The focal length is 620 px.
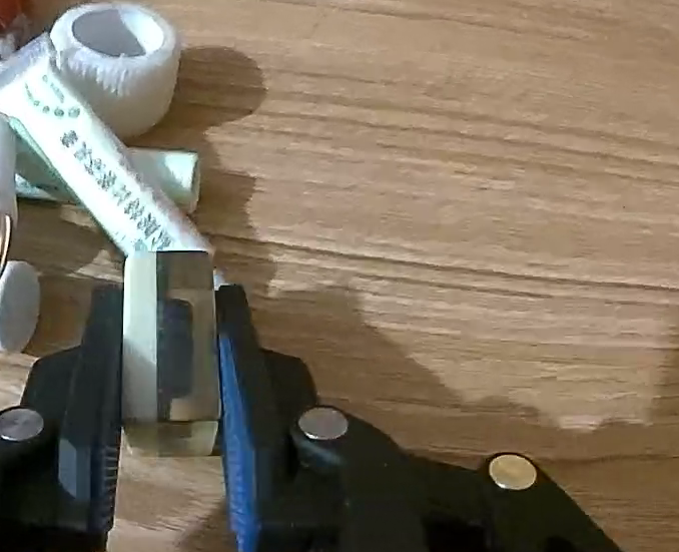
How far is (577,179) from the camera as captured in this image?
17.7 cm

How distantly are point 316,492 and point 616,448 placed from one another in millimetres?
91

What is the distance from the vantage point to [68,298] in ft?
0.459

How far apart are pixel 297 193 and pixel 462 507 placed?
10.4 centimetres

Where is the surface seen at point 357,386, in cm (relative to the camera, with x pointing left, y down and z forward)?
(-0.5, 2.5, 13.8)

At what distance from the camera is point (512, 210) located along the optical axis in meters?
0.168

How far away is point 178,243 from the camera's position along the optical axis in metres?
0.128

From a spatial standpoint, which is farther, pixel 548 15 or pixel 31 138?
pixel 548 15

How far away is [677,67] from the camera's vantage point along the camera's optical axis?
0.214 m

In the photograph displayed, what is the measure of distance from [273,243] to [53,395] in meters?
0.079

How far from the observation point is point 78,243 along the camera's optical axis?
0.486 feet

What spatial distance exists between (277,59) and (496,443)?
0.135 m

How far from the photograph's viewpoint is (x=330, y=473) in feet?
0.262

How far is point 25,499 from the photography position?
6.8cm

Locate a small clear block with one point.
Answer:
[169, 350]

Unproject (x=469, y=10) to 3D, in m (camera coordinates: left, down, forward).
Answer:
(-0.054, -0.096, 0.217)

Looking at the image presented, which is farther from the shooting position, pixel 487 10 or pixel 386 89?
pixel 487 10
